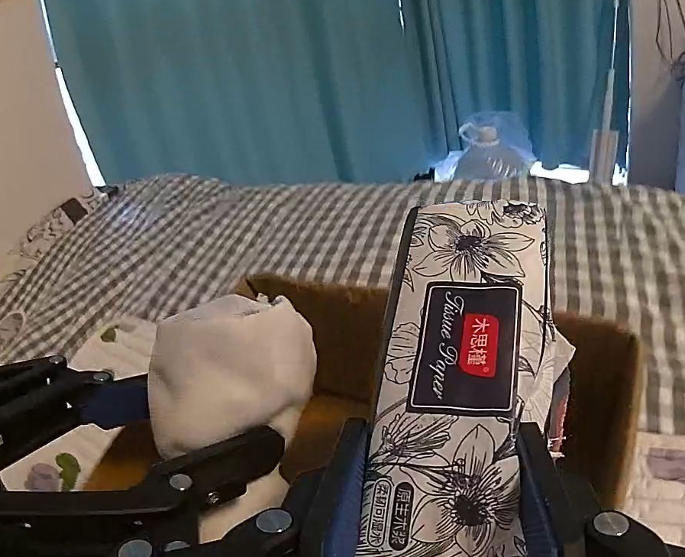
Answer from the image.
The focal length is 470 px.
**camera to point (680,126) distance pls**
~139.1 cm

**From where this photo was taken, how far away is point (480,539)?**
~8.4 cm

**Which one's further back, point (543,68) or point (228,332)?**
point (543,68)

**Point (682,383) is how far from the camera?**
~24.0 cm

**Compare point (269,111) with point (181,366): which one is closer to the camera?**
point (181,366)

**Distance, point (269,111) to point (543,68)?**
~119.5 cm

